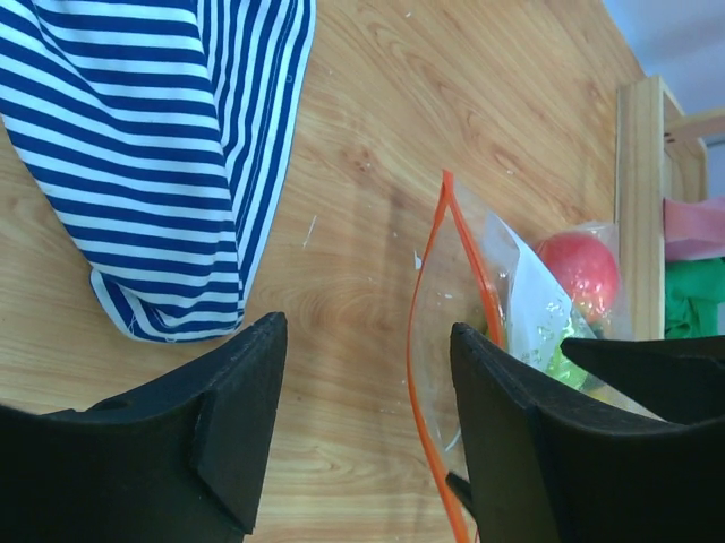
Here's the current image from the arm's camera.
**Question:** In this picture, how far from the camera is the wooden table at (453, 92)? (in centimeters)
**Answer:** Somewhere near 37cm.

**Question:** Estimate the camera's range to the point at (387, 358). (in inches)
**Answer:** It's roughly 12in from the lens.

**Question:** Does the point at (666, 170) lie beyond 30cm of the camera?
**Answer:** Yep.

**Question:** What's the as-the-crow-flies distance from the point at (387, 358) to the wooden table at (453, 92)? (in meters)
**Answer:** I'd say 0.23m.

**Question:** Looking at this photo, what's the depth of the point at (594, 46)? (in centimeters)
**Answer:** Maybe 58cm.

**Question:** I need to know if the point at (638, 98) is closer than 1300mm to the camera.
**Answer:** Yep.

